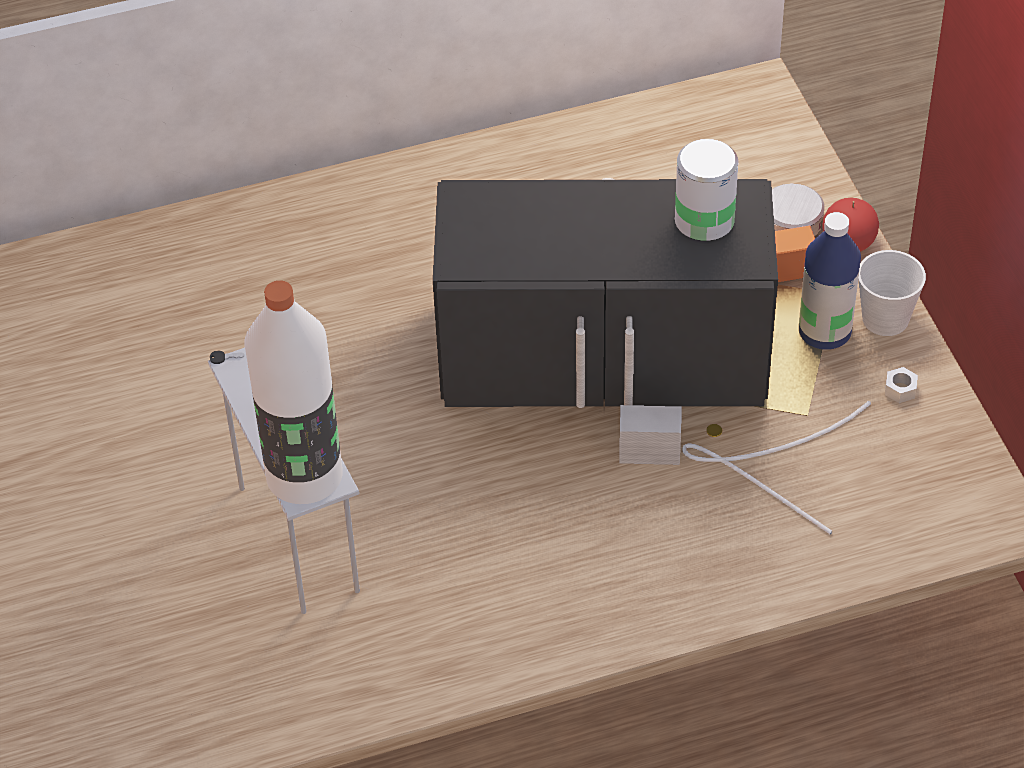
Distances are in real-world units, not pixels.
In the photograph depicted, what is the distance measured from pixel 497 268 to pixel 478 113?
21.84 inches

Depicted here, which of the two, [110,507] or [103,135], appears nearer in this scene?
[110,507]

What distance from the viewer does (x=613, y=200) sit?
10.194 feet

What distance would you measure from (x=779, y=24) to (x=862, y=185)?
0.975 m

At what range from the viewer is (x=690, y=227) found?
9.982 ft

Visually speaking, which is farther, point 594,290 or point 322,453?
point 594,290

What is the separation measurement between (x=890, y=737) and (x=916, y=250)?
0.795 metres

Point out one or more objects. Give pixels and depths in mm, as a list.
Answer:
- can (797, 207): 3359 mm

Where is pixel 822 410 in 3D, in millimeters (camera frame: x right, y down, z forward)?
(397, 34, 3175)

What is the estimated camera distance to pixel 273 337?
2.623 meters

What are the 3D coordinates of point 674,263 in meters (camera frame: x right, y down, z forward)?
(0.199, -0.147, 3.036)

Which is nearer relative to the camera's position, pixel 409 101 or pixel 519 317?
pixel 519 317

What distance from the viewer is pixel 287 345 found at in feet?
8.614

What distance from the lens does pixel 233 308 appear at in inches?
130.37

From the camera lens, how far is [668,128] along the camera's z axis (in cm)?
351.3

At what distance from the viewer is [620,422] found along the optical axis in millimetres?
3087

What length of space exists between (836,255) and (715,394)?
233mm

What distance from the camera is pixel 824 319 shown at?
125.78 inches
